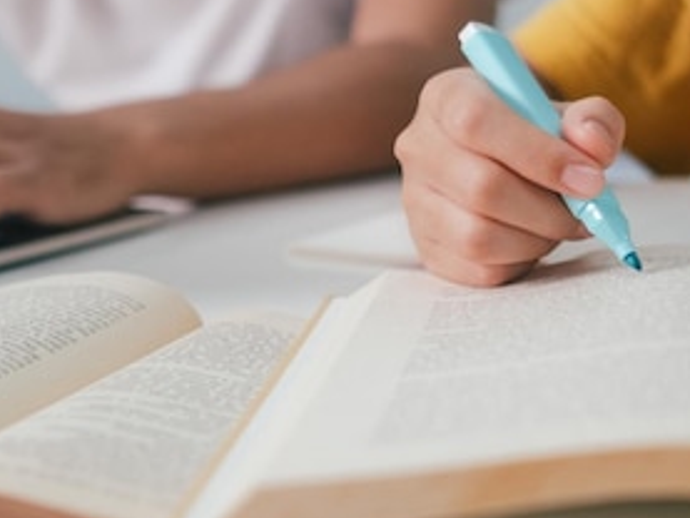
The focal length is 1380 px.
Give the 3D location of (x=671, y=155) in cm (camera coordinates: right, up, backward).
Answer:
(26, 8, -108)

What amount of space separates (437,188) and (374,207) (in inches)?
14.6

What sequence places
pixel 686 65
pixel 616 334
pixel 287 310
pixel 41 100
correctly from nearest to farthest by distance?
pixel 616 334
pixel 287 310
pixel 686 65
pixel 41 100

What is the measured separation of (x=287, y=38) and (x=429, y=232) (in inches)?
31.1

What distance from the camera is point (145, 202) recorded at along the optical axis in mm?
1021

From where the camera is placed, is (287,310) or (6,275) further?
(6,275)

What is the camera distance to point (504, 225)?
1.76ft

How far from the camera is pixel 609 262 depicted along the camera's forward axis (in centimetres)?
54

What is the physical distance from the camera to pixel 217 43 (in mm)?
1352

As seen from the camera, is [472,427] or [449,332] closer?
[472,427]

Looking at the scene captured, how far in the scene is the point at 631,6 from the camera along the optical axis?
1013 millimetres

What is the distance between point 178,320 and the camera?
583 mm

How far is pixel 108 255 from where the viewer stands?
842mm

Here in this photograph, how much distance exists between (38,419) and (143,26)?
995 millimetres

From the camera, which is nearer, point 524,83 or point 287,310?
point 524,83

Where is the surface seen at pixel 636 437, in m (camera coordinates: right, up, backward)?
(0.07, -0.04, -0.33)

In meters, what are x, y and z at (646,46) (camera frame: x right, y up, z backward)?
(0.23, 0.16, -1.02)

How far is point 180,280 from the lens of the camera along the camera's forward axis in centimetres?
75

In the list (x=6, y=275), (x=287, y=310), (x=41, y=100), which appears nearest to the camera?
(x=287, y=310)

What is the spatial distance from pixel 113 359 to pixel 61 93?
0.99 m

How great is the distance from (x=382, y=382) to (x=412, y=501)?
8cm

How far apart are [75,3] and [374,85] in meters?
0.46

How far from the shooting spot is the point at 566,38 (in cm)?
101
